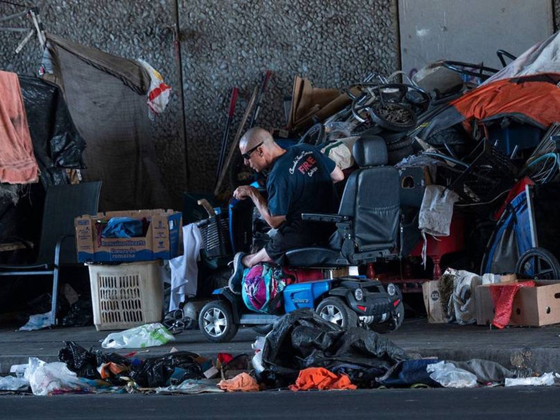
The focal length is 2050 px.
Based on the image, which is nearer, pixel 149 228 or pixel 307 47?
pixel 149 228

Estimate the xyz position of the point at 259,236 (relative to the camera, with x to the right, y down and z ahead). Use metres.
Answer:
(-0.16, 0.21, 16.44)

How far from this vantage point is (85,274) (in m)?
21.9

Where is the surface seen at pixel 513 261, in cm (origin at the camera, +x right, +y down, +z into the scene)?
(205, 45, 1805)

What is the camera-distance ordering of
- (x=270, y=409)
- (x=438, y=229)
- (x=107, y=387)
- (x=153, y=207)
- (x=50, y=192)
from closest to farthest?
(x=270, y=409) → (x=107, y=387) → (x=438, y=229) → (x=50, y=192) → (x=153, y=207)

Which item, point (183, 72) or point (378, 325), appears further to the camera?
point (183, 72)

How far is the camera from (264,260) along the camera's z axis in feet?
50.7

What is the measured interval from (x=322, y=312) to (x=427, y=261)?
5155 millimetres

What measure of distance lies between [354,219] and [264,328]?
1142 millimetres

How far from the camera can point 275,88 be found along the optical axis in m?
25.6

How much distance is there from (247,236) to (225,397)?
17.4 ft

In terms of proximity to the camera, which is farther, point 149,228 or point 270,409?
point 149,228

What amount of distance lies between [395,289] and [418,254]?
2.70 metres

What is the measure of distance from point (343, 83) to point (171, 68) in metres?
2.40

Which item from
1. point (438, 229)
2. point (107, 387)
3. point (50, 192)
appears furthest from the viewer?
point (50, 192)

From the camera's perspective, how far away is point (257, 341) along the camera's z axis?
14.0 meters

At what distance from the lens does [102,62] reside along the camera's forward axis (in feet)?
78.5

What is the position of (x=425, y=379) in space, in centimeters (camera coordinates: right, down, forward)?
(89, 103, 1248)

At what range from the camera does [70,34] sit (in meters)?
26.7

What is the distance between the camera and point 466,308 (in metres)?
16.7

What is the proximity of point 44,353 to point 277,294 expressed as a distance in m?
1.86

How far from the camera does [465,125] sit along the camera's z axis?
20084mm

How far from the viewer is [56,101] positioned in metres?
22.2
